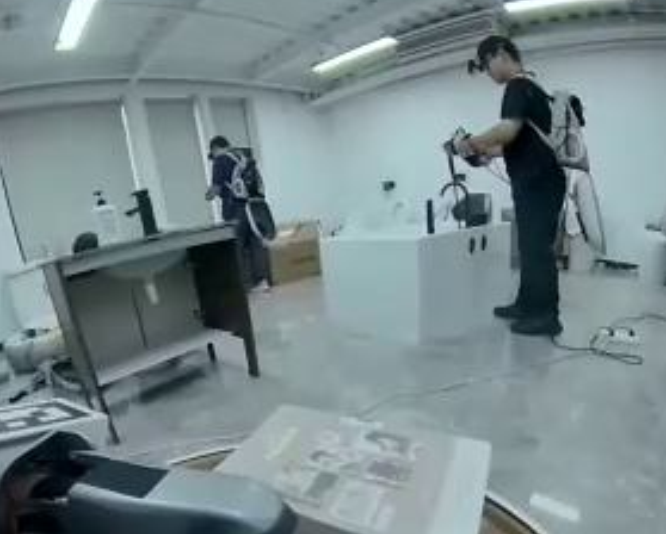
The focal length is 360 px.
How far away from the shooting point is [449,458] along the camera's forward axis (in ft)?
1.11

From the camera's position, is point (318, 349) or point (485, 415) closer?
point (485, 415)

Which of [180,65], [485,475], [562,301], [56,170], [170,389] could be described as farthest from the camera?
[180,65]

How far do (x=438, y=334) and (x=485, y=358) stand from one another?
1.240 ft

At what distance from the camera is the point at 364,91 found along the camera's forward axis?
5.87 m

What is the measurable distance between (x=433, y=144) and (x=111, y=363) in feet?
16.67

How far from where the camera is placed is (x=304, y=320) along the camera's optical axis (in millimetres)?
2701

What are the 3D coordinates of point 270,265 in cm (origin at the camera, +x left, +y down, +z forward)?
(71.7, -2.9, 426.2)

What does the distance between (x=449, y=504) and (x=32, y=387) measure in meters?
2.55

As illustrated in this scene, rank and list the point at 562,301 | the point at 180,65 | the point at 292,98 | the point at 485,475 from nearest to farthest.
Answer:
1. the point at 485,475
2. the point at 562,301
3. the point at 180,65
4. the point at 292,98

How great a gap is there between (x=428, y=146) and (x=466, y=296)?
141.39 inches

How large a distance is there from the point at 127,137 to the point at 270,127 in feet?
7.29

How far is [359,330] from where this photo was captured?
232.4cm

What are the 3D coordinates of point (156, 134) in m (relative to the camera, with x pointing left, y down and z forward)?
(2.248, -1.893, 4.576)

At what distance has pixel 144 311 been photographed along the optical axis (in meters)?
1.69

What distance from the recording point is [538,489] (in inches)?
34.05

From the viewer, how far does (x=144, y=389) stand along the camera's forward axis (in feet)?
5.49

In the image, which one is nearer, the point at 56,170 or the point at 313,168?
the point at 56,170

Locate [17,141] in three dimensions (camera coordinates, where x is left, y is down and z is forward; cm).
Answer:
(332.8, -167.1, 318.6)

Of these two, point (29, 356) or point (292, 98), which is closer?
point (29, 356)

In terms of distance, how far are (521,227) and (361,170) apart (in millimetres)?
4296

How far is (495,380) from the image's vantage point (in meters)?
1.55

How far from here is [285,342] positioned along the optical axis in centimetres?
223.6
